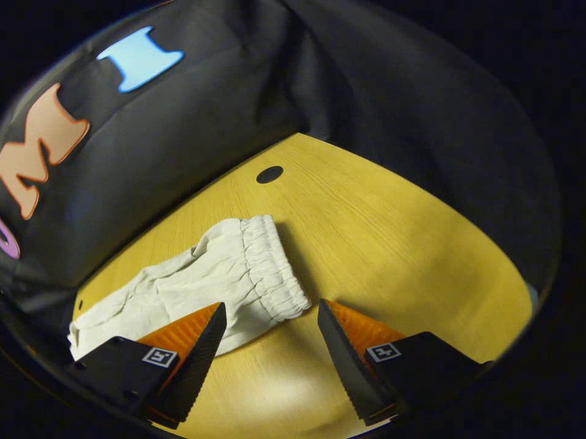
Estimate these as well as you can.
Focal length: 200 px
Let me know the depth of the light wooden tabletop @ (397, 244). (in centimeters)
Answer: approx. 18.3 centimeters
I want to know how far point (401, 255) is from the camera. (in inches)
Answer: approx. 6.8 inches
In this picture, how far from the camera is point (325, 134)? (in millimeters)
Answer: approx. 485 millimeters
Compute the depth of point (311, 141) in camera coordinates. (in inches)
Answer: approx. 15.9 inches
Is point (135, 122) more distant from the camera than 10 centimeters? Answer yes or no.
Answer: yes
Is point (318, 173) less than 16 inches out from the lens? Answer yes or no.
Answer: yes
